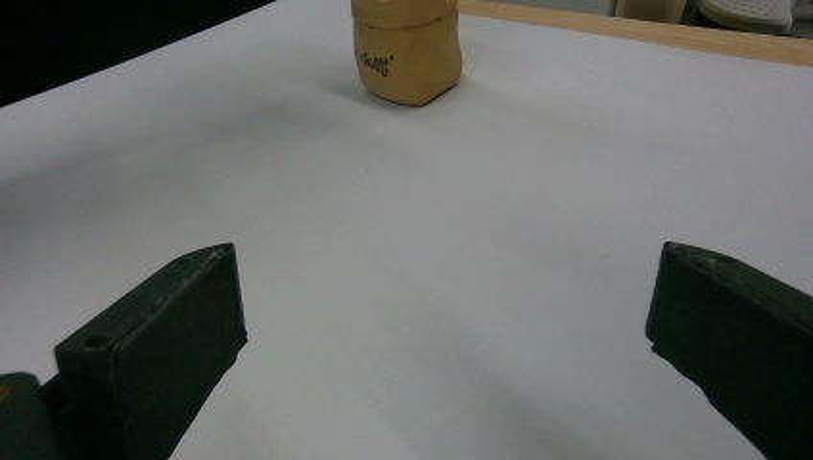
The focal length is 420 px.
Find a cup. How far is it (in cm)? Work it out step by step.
Position in the image: (403, 50)
Endpoints: (355, 53), (461, 53)
Size in pixels = 461 − 355 = 106 px
Actual size ≈ 7.8 cm
Distance = focal length × actual size / size in pixels = 420 × 7.8 / 106 = 30.9 cm
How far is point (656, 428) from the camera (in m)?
0.135
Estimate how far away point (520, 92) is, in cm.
30.5
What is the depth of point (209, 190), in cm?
27.9
